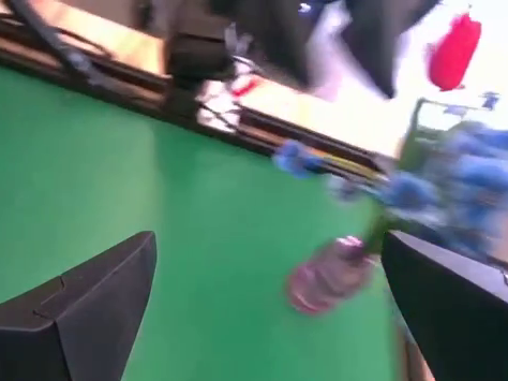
- How far laterally do the gripper fingers have to travel to be aligned with the pink vase located at column 326, row 276?
[A] right: 76mm
[B] left: 76mm
- A
- Tell me whether the pink vase located at column 326, row 276 is above or below the gripper axis in the wrist view, and how far.
[A] down: 162mm
[B] up: 162mm
- A
- Along the gripper's forward direction, how far do the fingertips have left to the pink vase located at column 326, row 276?
[A] 121mm
[B] 405mm
[C] 66mm
[D] 221mm
- D
